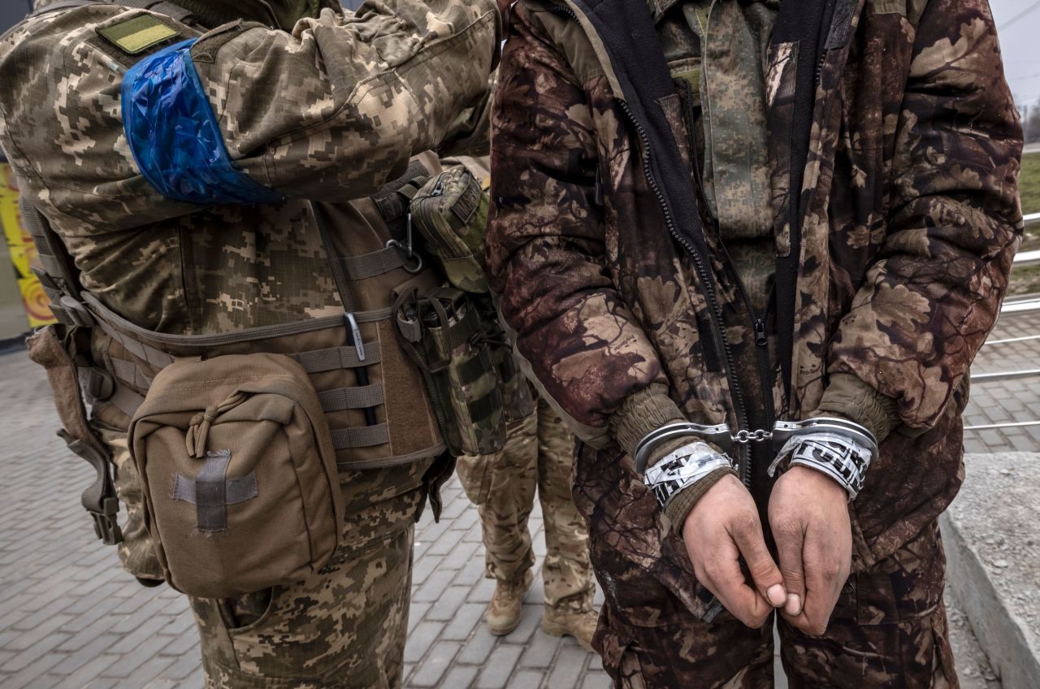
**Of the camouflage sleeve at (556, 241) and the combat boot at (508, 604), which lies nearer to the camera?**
camouflage sleeve

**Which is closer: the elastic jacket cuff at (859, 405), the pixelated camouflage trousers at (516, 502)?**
elastic jacket cuff

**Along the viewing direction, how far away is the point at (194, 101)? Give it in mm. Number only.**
1151

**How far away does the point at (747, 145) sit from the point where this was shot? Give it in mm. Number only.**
1147

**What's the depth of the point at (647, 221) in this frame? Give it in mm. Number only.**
1175

